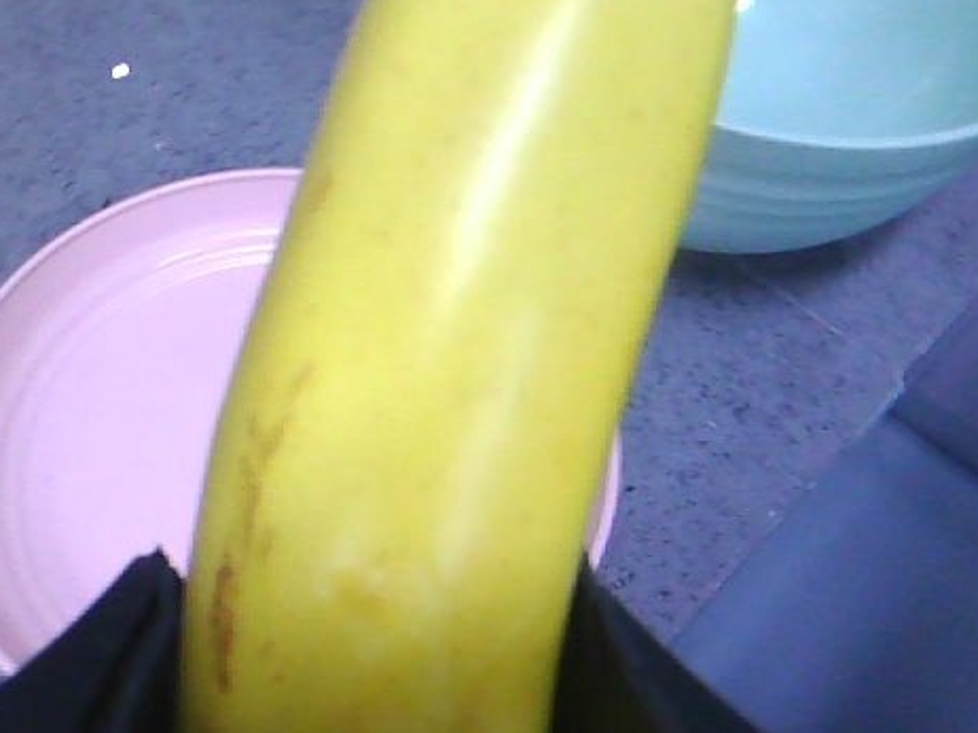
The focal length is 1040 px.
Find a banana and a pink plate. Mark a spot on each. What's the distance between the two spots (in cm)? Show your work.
Banana: at (445, 340), depth ≈ 8.8 cm
Pink plate: at (83, 386), depth ≈ 32.9 cm
Gap in the image plane ≈ 9.9 cm
Depth gap = 32.9 − 8.8 = 24.1 cm
Straight-line distance = √(gap in the image plane² + depth gap²) = √(9.9² + 24.1²) = 26.1 cm
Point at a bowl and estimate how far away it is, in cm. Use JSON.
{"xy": [881, 64], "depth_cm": 38.9}
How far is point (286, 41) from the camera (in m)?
0.43
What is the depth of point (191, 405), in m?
0.33
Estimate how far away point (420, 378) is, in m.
0.09
